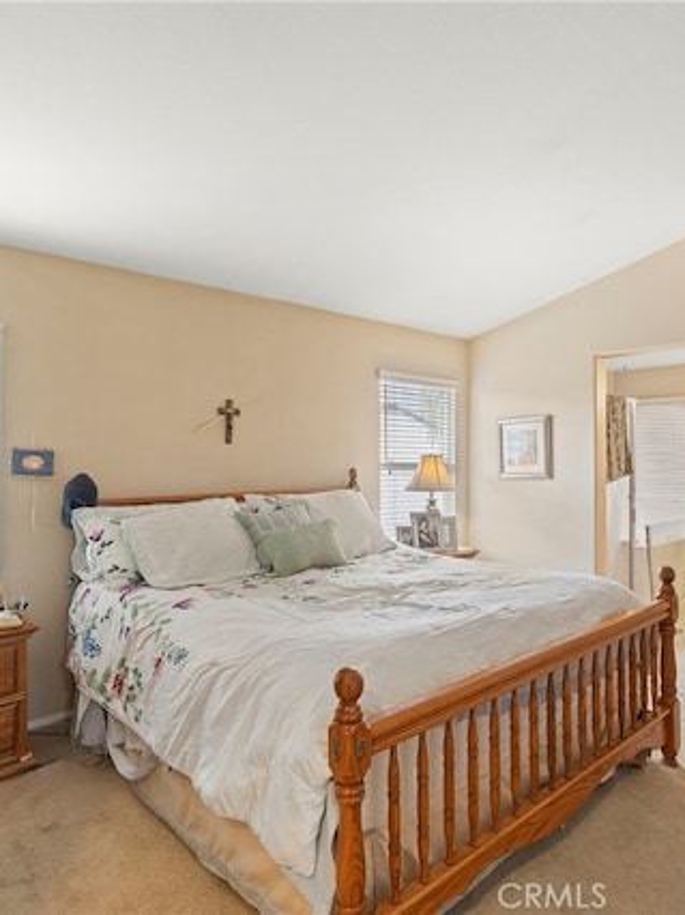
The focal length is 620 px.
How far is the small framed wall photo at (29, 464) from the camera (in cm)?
302.8
